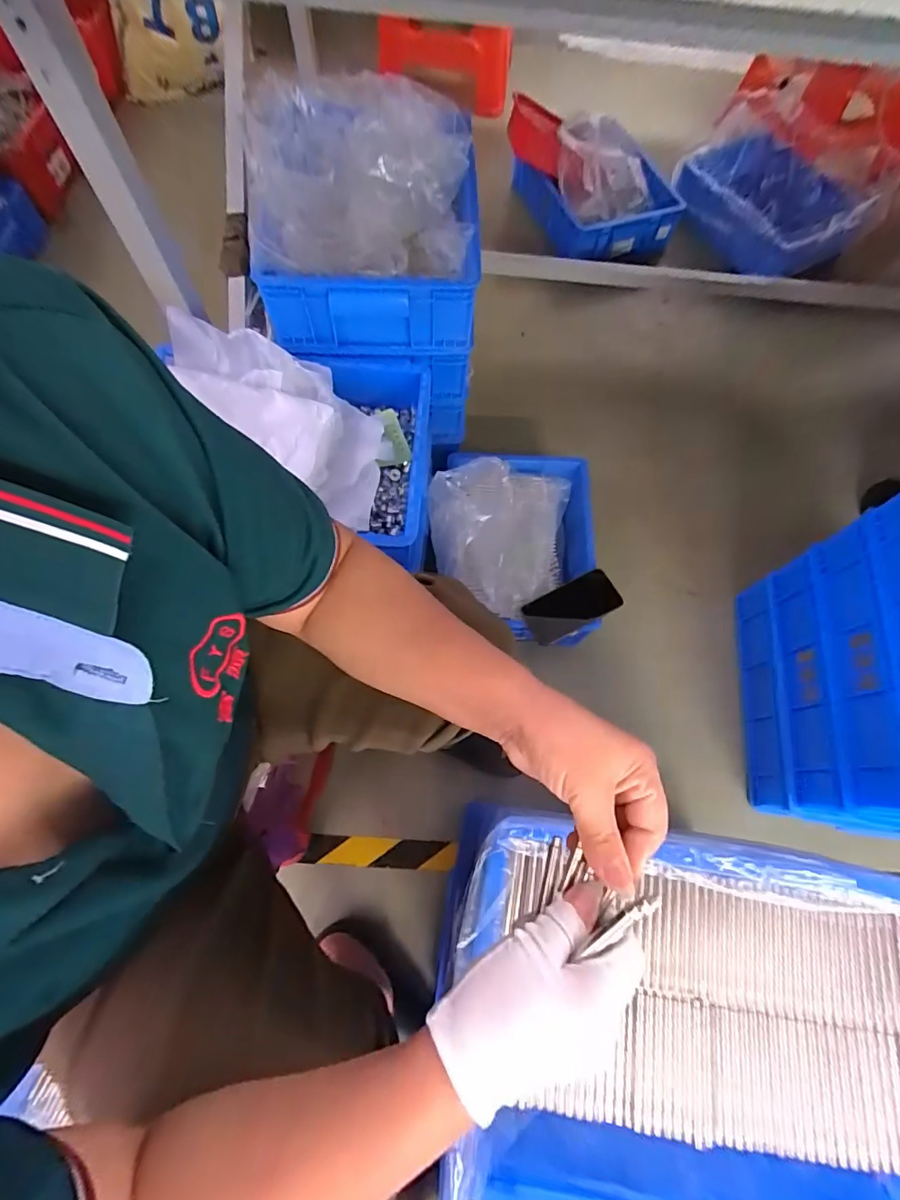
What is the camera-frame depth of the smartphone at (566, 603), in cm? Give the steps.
Edges: (527, 628), (614, 586)
Real size across the view ≈ 16.0 cm
Size in the image = √((614 - 527)² + (628 - 586)²) = 97 px
Focal length ≈ 480 px
Depth = focal length × real size / size in the image = 480 × 16.0 / 97 = 79.2 cm
